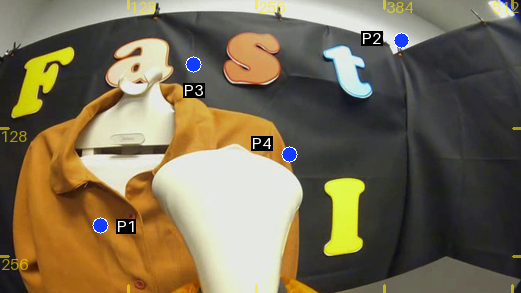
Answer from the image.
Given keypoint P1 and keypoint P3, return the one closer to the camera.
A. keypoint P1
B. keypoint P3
A. keypoint P1
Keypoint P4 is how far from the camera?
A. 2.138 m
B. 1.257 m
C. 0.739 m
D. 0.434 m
C. 0.739 m
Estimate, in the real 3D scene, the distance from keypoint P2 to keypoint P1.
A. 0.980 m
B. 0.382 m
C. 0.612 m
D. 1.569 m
D. 1.569 m
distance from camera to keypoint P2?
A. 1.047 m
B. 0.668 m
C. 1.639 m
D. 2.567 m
A. 1.047 m
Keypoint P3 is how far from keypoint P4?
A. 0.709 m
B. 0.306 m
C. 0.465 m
C. 0.465 m
